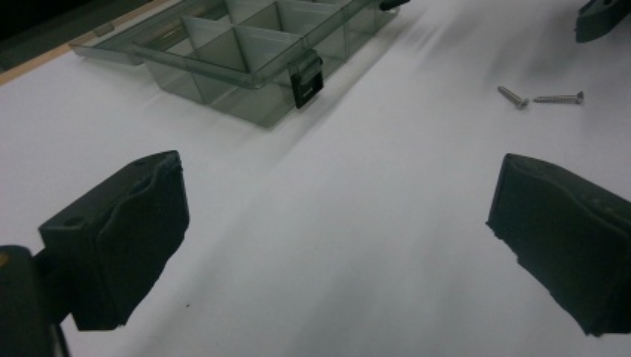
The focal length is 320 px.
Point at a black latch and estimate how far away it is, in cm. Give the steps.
Pixel: (305, 67)
Endpoints: (305, 52), (305, 103)
Size in the image = 103 - 52 = 51 px
Physical size ~ 3.2 cm
Distance from the camera = focal length * physical size / size in the image = 320 * 3.2 / 51 = 20.1 cm
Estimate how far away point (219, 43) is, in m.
0.226
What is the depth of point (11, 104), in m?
0.288
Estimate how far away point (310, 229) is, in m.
0.157
